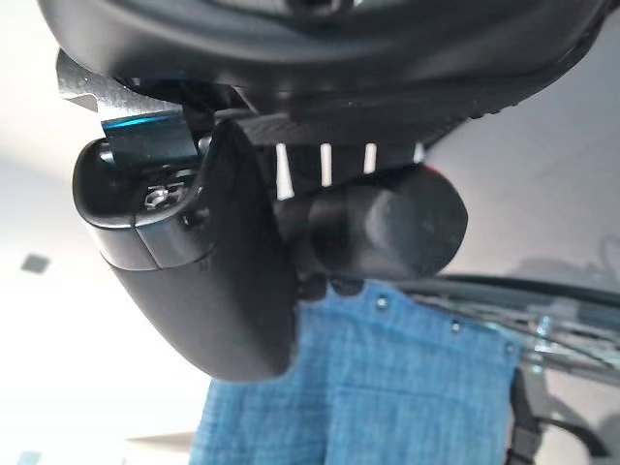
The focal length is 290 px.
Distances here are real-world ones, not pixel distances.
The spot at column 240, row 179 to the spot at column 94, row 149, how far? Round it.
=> About 3cm.
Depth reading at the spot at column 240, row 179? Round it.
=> About 6cm.
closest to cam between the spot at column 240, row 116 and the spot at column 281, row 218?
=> The spot at column 240, row 116.
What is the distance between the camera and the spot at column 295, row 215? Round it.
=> About 10cm.
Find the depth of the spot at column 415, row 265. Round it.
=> About 8cm.
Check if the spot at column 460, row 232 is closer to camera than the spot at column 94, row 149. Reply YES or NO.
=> NO.
